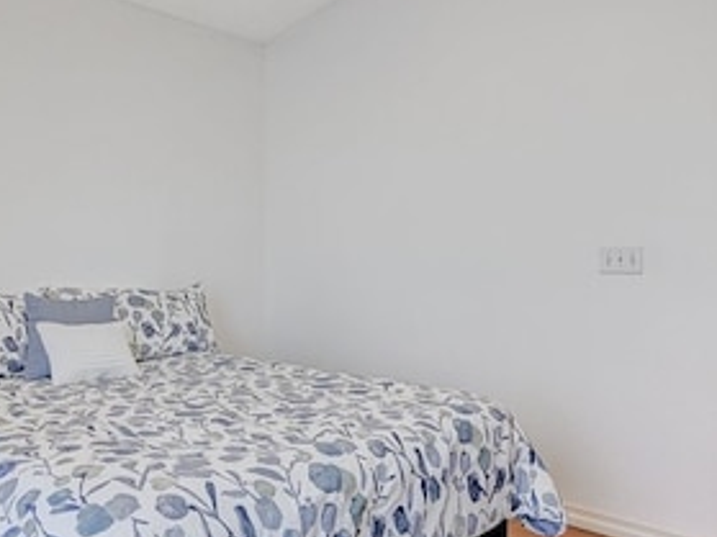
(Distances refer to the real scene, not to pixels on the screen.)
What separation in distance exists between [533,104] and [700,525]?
6.07ft

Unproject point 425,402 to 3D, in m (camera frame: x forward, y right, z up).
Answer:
(2.30, 0.20, -0.43)

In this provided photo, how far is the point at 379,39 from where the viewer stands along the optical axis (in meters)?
3.77

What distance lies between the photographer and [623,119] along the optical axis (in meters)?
3.02

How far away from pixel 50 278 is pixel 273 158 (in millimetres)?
1638

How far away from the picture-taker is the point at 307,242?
4146 millimetres

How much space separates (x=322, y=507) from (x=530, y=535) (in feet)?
5.65

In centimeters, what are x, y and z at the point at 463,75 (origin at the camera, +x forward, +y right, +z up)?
(346, 49, 94)

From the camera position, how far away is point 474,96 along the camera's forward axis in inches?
135

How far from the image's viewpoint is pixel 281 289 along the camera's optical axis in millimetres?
4297

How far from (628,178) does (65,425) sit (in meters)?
2.38

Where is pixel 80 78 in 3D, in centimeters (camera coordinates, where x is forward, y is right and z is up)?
(333, -140, 96)

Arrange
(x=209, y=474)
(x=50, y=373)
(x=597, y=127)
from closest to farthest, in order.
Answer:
(x=209, y=474)
(x=50, y=373)
(x=597, y=127)

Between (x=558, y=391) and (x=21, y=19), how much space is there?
9.83 feet

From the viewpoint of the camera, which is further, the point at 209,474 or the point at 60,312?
the point at 60,312

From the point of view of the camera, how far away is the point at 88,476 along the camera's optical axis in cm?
145

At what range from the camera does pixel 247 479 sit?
1585 millimetres

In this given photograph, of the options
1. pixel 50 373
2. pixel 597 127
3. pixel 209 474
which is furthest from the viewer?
pixel 597 127

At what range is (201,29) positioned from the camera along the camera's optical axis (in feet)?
12.9

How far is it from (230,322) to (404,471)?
7.81 ft

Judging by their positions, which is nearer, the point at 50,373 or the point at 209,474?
the point at 209,474

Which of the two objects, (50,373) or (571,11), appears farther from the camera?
(571,11)

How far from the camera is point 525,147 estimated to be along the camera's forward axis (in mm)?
3274
